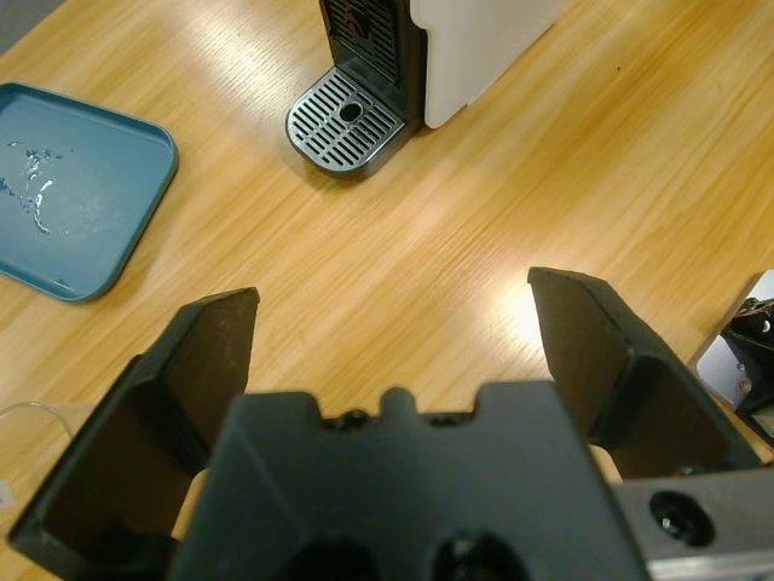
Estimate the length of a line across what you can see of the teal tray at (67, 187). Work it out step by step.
Physical size ≈ 17.6 cm
Edge pixels: (38, 289), (95, 105)
Apparent size = sqrt((95 - 38)^2 + (289 - 105)^2) = 193 px
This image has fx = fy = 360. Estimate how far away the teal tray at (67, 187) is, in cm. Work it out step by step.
Depth = focal length * physical size / apparent size = 360 * 17.6 / 193 = 32.8 cm
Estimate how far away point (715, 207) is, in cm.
29.1
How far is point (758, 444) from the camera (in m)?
0.25
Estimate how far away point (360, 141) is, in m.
0.29
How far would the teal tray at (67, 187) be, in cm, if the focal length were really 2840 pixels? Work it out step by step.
Depth = focal length * physical size / apparent size = 2840 * 17.6 / 193 = 259.0 cm
